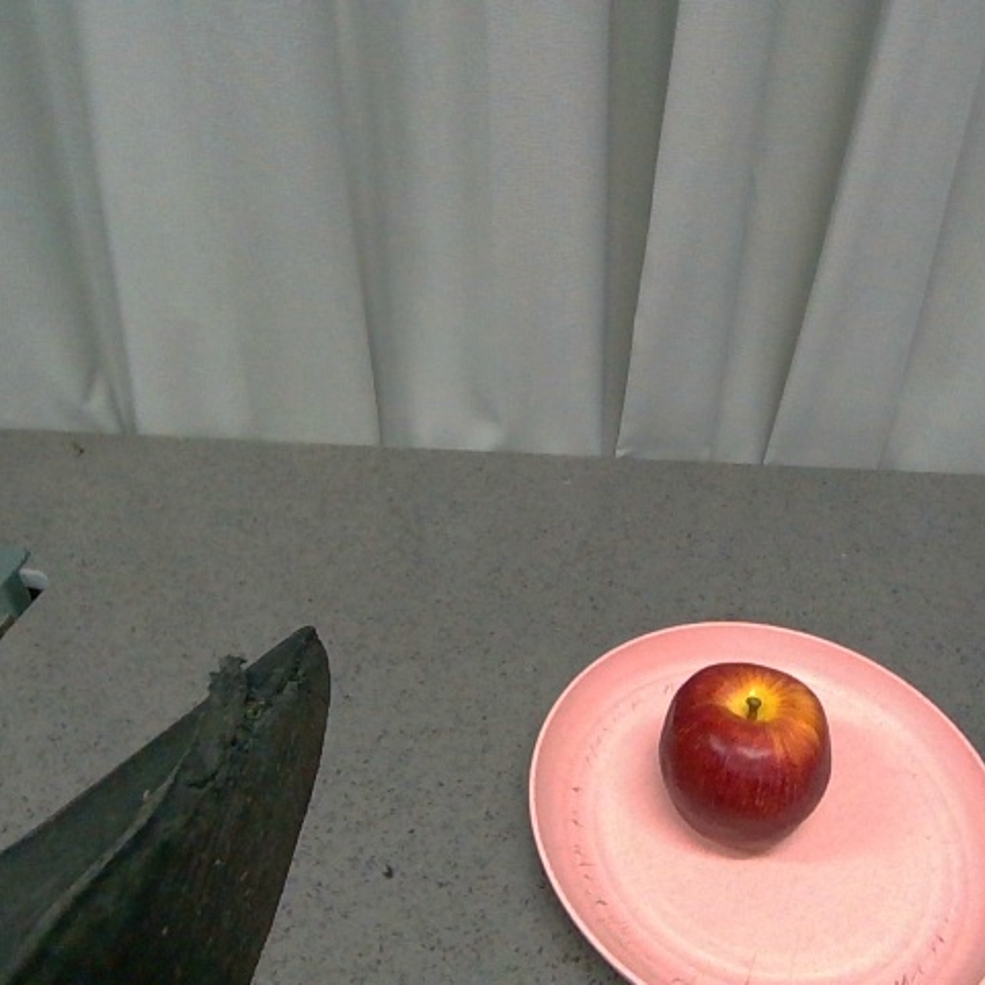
- lateral correction for the apple @ (745, 754): Right.
- the plate @ (895, 864) vertical offset from gripper line, tool frame: 273 millimetres down.
- the plate @ (895, 864) left or right of hand: Right.
- Gripper-view vertical move to the apple @ (745, 754): Down.
- the plate @ (895, 864) ahead of fingertips along the tool axis: 169 millimetres.
